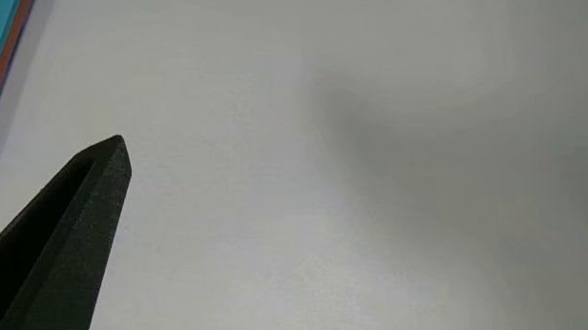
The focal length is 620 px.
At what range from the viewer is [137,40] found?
0.25 m

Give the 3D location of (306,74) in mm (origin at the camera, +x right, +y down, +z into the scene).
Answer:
(5, -34, 239)

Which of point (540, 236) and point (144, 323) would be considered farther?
point (144, 323)

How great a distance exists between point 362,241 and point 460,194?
0.04 m

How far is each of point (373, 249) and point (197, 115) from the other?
8.7 centimetres

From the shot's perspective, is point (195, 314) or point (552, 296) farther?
point (195, 314)

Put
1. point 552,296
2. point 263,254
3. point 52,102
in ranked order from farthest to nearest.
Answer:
point 52,102
point 263,254
point 552,296

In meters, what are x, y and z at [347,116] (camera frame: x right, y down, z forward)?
(0.021, -0.018, 0.235)

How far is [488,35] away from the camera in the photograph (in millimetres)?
225

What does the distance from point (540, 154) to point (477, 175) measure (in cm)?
2.3

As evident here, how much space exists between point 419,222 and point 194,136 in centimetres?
9.4

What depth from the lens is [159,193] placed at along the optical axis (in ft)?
0.82

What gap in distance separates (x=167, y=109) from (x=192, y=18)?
1.46 inches

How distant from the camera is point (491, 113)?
0.733ft

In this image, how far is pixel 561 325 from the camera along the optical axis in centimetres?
21.6

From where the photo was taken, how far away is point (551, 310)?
8.53 inches

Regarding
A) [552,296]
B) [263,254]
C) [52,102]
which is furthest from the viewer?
[52,102]

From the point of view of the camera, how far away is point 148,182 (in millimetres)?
252

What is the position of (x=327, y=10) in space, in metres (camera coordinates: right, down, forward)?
(0.013, -0.058, 0.238)

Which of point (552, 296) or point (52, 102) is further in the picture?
point (52, 102)

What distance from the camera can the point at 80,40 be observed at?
26.0cm

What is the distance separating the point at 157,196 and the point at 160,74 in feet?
0.16

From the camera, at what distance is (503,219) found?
0.22 metres
